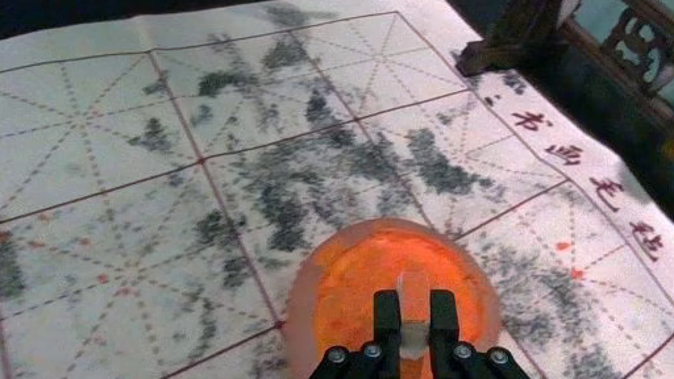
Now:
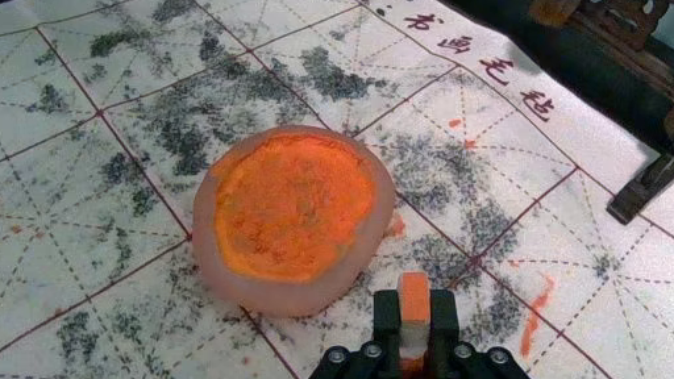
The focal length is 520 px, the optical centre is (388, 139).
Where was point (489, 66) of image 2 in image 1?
[599, 186]
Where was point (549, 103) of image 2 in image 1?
[658, 240]
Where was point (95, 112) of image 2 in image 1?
[197, 159]
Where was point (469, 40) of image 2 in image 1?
[579, 151]
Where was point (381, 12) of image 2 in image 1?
[489, 101]
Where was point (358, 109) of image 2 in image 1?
[462, 208]
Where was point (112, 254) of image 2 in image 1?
[196, 329]
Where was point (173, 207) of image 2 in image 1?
[265, 286]
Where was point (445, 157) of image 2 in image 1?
[550, 283]
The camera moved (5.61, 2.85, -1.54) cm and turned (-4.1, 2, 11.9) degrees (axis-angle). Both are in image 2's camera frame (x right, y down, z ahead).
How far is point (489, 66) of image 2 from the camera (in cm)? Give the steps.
Match in image 1: (599, 186)
Lens distortion: small
Corrected for the turn = (599, 186) rotated by (4.1, -2, -11.9) degrees = (579, 107)
Disparity in x = 579 − 489 = 90 px
Pixels from centre = 579 − 388 = 191 px
Depth = (focal length × move right − pixels from centre × move ahead) ÷ disparity = (520 × 5.61 − 191 × (-1.54)) ÷ 90 = (2917.2 − (-294.14)) ÷ 90 = 3211.34 ÷ 90 = 35.7 cm
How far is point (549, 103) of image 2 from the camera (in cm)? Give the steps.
Match in image 1: (658, 240)
Lens distortion: small
Corrected for the turn = (658, 240) rotated by (4.1, -2, -11.9) degrees = (644, 146)
Disparity in x = 644 − 549 = 95 px
Pixels from centre = 644 − 388 = 256 px
Depth = (focal length × move right − pixels from centre × move ahead) ÷ disparity = (520 × 5.61 − 256 × (-1.54)) ÷ 95 = (2917.2 − (-394.24)) ÷ 95 = 3311.44 ÷ 95 = 34.9 cm
